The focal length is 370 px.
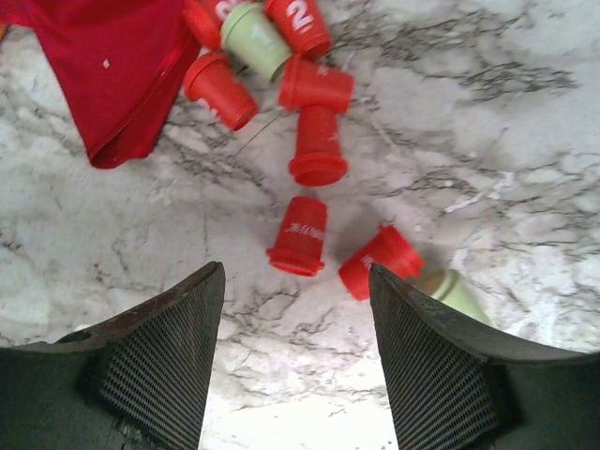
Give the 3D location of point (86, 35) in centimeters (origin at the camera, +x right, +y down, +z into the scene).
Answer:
(-15.3, -13.7, 26.1)

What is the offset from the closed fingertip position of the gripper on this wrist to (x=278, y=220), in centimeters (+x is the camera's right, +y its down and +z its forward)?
(-0.8, -2.2, 9.4)

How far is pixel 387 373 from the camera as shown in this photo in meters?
0.122

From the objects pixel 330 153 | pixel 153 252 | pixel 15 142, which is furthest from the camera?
pixel 15 142

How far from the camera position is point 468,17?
0.778 feet

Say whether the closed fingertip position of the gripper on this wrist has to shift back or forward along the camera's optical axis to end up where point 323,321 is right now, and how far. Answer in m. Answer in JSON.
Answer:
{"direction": "forward", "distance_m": 0.086}

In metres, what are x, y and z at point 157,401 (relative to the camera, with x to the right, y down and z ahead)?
(-0.033, 0.040, 0.084)

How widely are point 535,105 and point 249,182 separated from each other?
0.189m

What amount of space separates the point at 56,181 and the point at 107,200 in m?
0.044

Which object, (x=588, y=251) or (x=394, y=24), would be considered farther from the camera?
(x=394, y=24)

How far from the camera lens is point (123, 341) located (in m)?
0.071

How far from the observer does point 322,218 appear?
22.0cm

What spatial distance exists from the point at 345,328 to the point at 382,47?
0.612 feet

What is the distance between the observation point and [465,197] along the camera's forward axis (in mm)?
230

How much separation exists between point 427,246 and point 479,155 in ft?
0.218

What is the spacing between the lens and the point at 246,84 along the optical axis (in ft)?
0.831

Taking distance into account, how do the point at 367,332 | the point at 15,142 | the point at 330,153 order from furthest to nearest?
the point at 15,142 > the point at 367,332 > the point at 330,153

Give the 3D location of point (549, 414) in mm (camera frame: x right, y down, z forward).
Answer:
(33, 25, 48)

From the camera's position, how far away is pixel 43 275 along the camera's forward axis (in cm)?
26.3

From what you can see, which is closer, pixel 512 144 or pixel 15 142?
pixel 512 144

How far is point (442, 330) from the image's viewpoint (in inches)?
3.18

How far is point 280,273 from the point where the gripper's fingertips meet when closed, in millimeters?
92

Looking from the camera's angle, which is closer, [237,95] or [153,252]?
[237,95]

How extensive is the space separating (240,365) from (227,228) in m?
0.091

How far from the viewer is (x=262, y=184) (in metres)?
0.247

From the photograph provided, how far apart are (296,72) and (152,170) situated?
122 millimetres

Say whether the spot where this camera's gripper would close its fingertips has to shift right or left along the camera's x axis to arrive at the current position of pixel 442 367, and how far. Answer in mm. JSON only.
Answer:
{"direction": "right", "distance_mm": 35}
